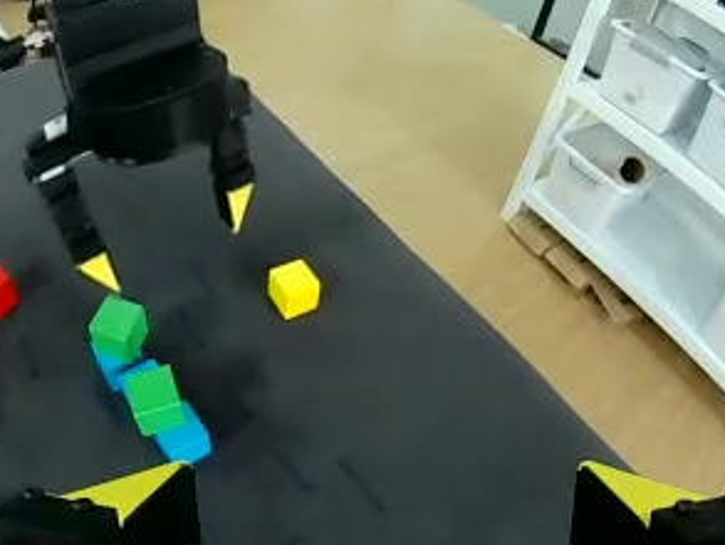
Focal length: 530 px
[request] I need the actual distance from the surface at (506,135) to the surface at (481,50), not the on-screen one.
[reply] Roughly 90 cm.
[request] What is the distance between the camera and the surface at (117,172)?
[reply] Roughly 51 cm.
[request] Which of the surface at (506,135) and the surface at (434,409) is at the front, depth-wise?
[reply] The surface at (434,409).
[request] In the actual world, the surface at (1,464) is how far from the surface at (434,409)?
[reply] Roughly 33 cm.
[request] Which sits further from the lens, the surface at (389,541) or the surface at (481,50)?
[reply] The surface at (481,50).
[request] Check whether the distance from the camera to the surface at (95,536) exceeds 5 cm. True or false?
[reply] True.
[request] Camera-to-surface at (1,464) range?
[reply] Roughly 29 cm.
